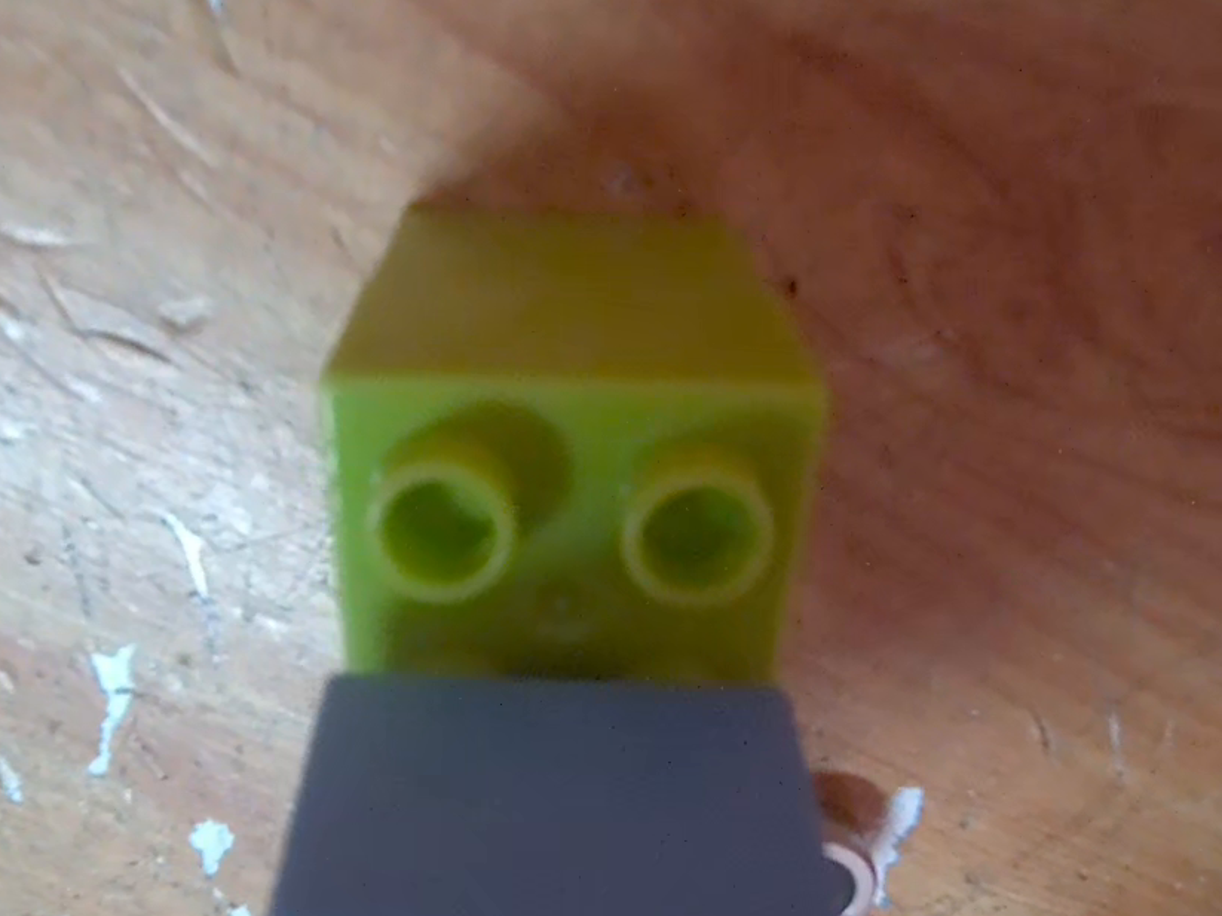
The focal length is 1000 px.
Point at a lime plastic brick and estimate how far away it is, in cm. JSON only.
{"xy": [575, 401], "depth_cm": 6.2}
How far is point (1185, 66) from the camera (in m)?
0.085
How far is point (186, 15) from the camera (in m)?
0.086
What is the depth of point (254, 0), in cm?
8.5
